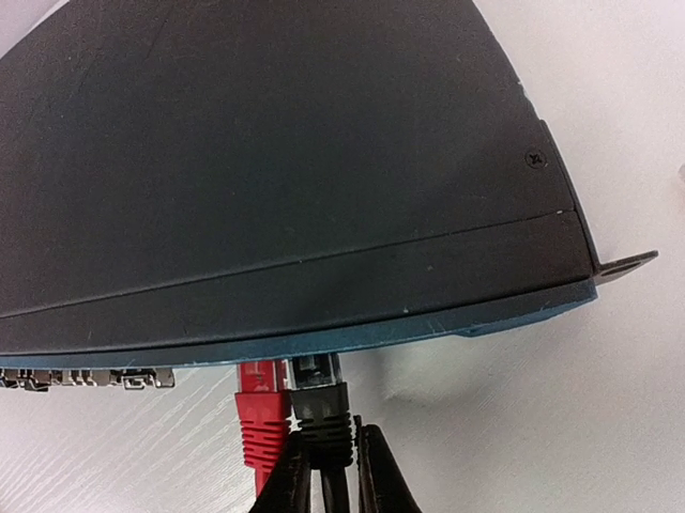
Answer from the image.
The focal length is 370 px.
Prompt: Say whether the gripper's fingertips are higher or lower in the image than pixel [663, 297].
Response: lower

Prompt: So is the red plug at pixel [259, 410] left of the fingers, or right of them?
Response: left

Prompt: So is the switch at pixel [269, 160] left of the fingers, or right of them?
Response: left

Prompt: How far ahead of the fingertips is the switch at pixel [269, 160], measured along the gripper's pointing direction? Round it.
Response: around 0.03 metres

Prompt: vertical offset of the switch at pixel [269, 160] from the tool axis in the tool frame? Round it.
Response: up: 0.07 metres

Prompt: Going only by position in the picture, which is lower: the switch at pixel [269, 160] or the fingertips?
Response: the fingertips

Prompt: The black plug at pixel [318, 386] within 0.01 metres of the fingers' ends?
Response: nope

